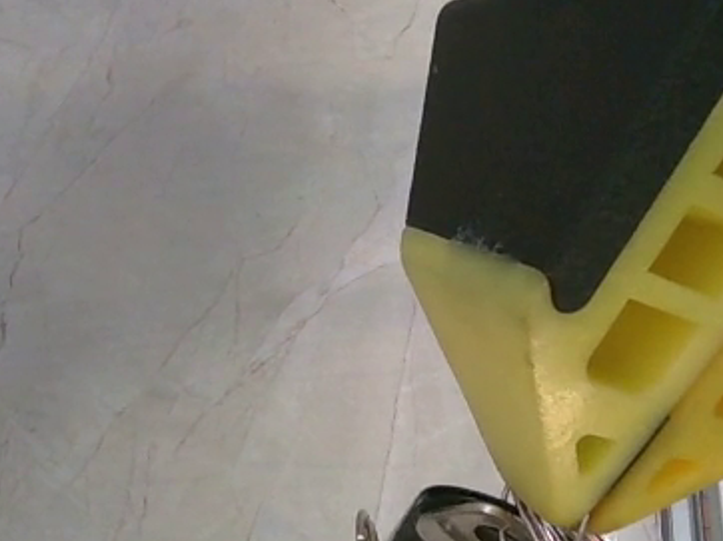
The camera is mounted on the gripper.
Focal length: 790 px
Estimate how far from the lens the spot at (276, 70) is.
378 mm
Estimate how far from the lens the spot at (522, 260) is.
77 mm
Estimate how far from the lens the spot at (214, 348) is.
280 mm
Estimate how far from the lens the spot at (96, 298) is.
290 mm
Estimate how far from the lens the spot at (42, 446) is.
252 mm
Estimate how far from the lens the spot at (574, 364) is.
79 mm
